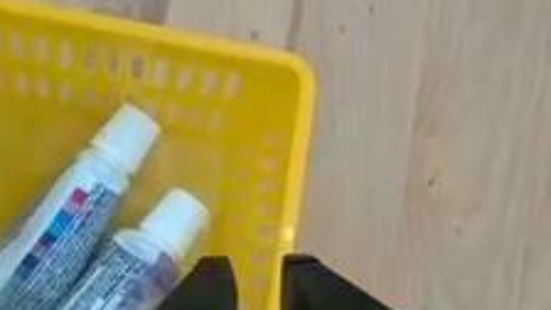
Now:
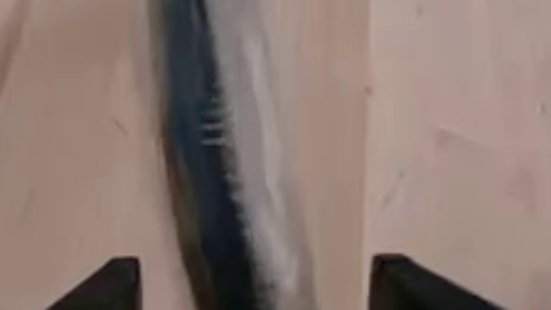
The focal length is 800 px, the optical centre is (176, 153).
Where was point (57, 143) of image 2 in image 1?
out of view
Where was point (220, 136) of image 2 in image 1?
moved
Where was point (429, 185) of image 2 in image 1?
out of view
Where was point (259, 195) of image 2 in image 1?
moved
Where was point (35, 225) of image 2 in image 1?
out of view
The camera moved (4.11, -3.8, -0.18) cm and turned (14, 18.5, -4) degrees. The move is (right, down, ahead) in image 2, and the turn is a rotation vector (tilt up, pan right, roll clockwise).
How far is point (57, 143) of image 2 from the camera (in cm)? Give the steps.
Same point in image 1: out of view, so can't triangulate
Estimated depth ≈ 34.2 cm
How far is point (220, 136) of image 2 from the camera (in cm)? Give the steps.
Same point in image 1: it moved, so can't triangulate
Estimated depth ≈ 10.1 cm
